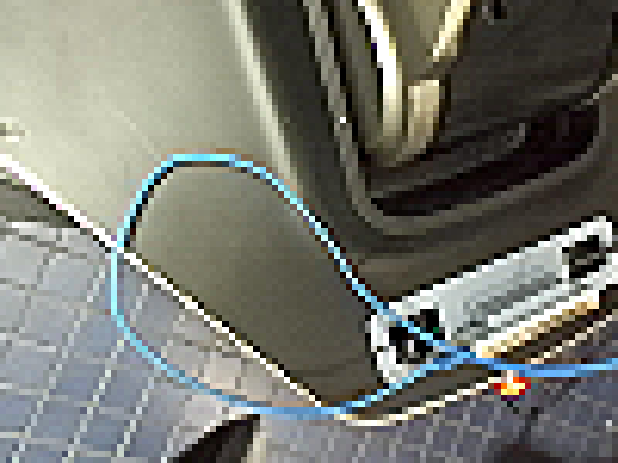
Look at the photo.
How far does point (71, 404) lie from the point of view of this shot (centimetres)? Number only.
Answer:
62.9
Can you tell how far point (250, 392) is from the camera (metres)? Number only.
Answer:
0.695
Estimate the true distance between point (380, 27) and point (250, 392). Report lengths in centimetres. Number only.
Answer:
52.9
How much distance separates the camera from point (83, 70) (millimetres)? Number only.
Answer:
311
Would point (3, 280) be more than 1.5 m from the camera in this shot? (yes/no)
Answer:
No
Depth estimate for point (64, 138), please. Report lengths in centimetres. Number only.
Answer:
30.9
